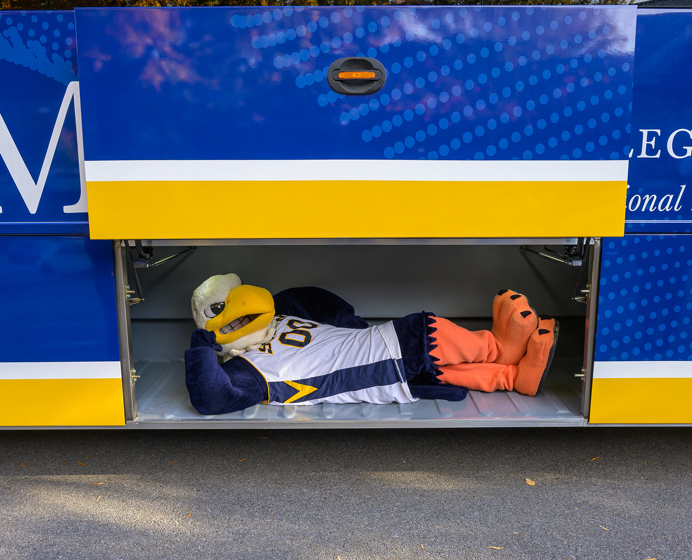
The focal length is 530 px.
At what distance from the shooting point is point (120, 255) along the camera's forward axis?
7.09 ft

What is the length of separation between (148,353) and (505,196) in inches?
87.9

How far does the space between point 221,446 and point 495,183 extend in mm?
1830

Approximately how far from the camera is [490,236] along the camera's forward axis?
2.08 m

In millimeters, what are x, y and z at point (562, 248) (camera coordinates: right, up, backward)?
(1240, 182, -3023)

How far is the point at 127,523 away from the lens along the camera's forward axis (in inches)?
83.5

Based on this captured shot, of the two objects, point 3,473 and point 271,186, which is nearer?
point 271,186

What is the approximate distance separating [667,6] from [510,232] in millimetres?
1082

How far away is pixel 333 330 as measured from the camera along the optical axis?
2.86m

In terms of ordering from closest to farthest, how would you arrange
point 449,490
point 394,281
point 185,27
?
1. point 185,27
2. point 449,490
3. point 394,281

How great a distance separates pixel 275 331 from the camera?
2.80 meters

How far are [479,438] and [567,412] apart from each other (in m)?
0.53

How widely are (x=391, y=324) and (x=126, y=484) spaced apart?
1441 mm

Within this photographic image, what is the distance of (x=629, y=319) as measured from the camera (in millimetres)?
2205

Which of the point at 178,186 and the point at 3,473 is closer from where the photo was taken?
the point at 178,186

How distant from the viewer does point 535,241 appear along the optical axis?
214cm

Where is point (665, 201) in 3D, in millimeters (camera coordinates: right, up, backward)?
(1303, 323, -2160)

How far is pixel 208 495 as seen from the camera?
90.2 inches

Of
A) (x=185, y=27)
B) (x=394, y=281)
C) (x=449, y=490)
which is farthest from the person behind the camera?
(x=394, y=281)

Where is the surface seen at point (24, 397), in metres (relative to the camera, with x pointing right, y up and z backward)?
(-1.37, -0.50, -2.25)

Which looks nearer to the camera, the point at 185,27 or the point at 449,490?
the point at 185,27

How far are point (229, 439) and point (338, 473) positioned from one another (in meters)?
0.65

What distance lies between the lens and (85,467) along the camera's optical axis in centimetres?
251
